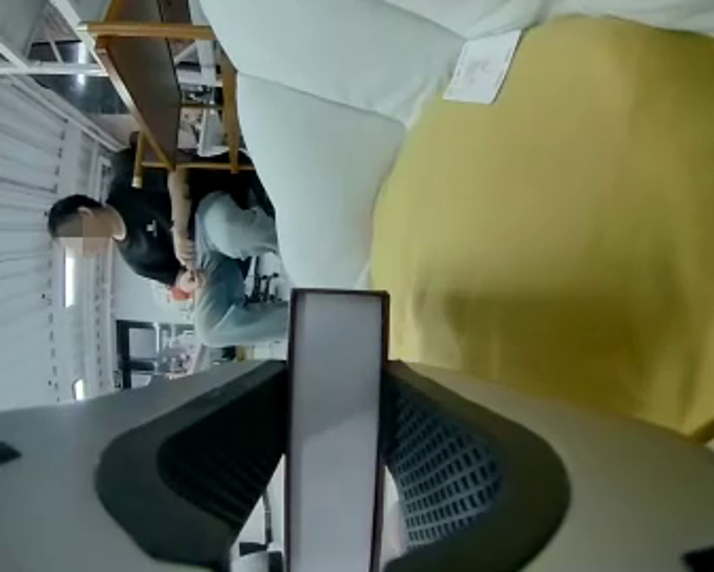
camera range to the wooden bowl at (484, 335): not found
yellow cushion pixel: (596, 221)
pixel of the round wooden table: not in frame
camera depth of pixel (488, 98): 8.1 inches
